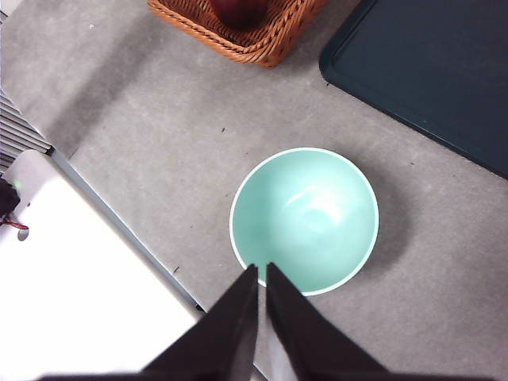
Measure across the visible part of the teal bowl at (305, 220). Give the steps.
Real size ≈ 11.7 cm
Edges: (235, 196), (375, 242)
Size in pixels = √((375 − 235)² + (242 − 196)²) = 147 px
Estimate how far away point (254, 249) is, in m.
0.307
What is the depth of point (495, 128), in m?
0.302
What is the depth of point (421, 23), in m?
0.352
